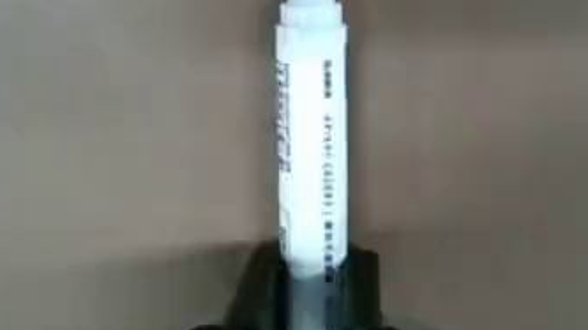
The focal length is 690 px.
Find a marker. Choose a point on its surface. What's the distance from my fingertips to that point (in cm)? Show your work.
Where the fingertips would meet: at (316, 288), depth ~ 15.6 cm
Marker: at (311, 30), depth ~ 13.5 cm
Ahead = object depth - fingertip depth = 13.5 - 15.6 = -2.1 cm
Right of the fingertips ~ 0.0 cm
Down from the fingertips ~ -5.8 cm
Straight-line distance = sqrt(ahead**2 + right**2 + down**2) = sqrt((-2.1)**2 + 0.0**2 + (-5.8)**2) = 6.2 cm
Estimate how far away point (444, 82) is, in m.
0.150
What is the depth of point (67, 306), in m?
0.155
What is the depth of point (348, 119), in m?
0.151
